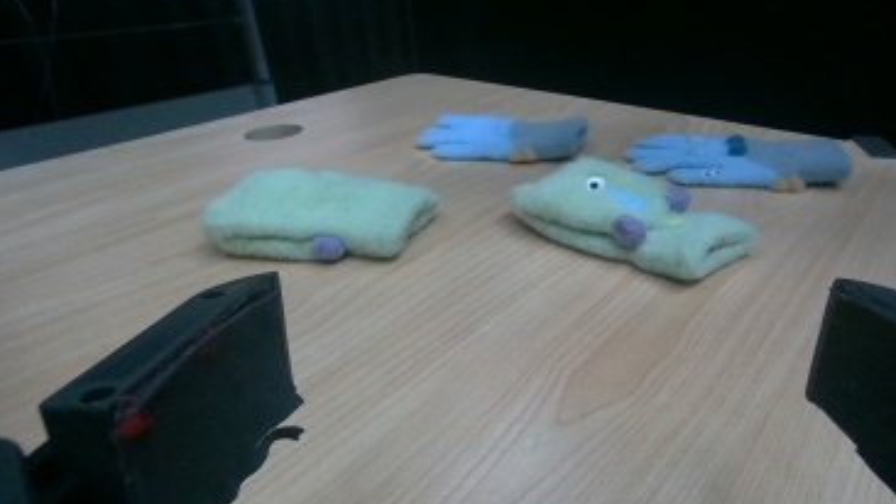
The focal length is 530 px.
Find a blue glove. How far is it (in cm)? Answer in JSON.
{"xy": [466, 135], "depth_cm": 41.2}
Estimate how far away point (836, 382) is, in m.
0.09
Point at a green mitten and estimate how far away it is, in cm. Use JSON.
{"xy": [294, 214], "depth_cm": 27.0}
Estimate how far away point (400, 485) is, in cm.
15.5
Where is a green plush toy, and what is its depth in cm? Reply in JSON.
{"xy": [613, 211], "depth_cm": 26.4}
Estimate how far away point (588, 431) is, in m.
0.17
